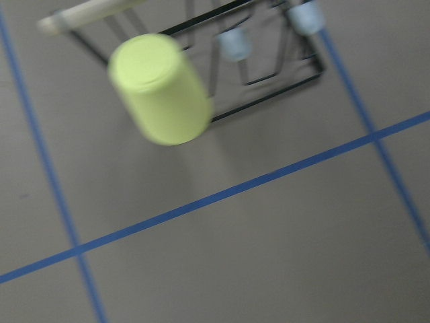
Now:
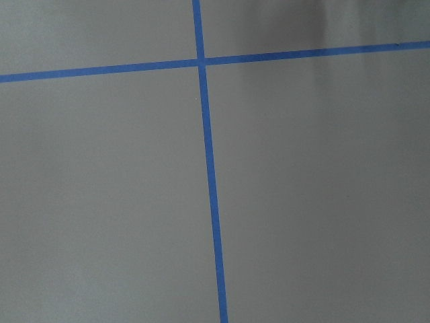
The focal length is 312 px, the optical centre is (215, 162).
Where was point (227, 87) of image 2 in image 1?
[108, 269]
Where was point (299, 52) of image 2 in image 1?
[172, 212]
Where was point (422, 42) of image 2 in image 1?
[299, 163]
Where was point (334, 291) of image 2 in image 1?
out of view
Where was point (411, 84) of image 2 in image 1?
[299, 212]
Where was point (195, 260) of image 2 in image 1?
out of view
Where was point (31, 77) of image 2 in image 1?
out of view
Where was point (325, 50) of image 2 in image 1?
[198, 202]
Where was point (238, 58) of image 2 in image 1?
[113, 236]
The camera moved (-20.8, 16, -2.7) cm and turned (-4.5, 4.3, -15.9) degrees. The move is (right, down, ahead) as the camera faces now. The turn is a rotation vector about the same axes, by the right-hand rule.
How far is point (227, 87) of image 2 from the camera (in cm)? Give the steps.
In image 1: (108, 269)
Lens distortion: small
With the camera's turn undone = (108, 269) rotated by (4.5, -4.3, 15.9) degrees = (61, 209)
Shift in x = 61 - 227 = -166 px
Pixels from centre = 61 - 215 = -154 px
Depth = (focal length × move right - pixels from centre × move ahead) / shift = (312 × (-20.8) - (-154) × (-2.7)) / (-166) = (-6489.6 - 415.8) / (-166) = -6905.4 / (-166) = 41.6 cm
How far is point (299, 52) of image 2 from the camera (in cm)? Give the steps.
In image 1: (172, 212)
Lens distortion: small
With the camera's turn undone = (172, 212) rotated by (4.5, -4.3, 15.9) degrees = (140, 171)
Shift in x = 140 - 299 = -159 px
Pixels from centre = 140 - 215 = -75 px
Depth = (focal length × move right - pixels from centre × move ahead) / shift = (312 × (-20.8) - (-75) × (-2.7)) / (-159) = (-6489.6 - 202.5) / (-159) = -6692.1 / (-159) = 42.1 cm
